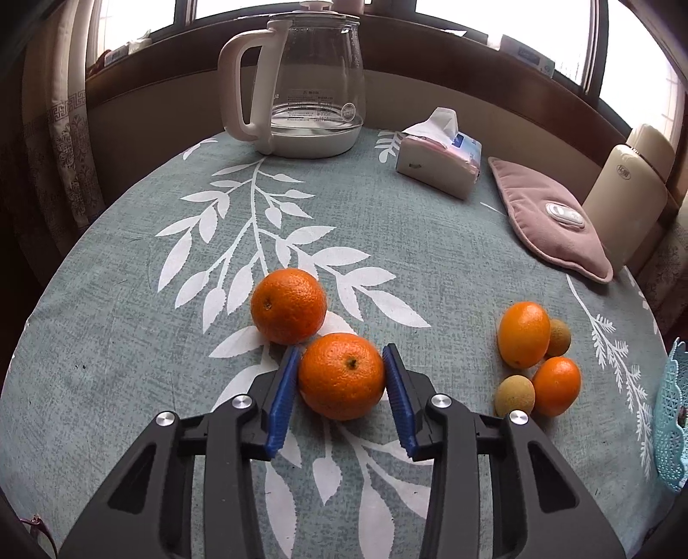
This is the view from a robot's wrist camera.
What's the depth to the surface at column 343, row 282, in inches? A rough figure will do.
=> 7 inches.
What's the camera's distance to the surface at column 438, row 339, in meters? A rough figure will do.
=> 0.15 meters.
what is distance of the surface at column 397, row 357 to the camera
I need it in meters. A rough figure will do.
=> 0.11 meters.
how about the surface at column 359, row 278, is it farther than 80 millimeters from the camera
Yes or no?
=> Yes.
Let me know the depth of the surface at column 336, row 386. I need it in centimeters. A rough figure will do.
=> 10 centimeters.
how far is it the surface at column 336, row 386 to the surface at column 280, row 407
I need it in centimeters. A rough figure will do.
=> 3 centimeters.
